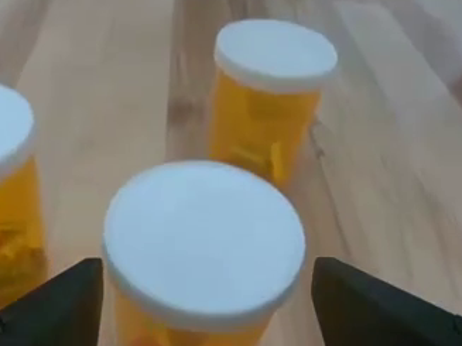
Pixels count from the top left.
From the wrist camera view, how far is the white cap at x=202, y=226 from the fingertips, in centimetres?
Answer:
1.4
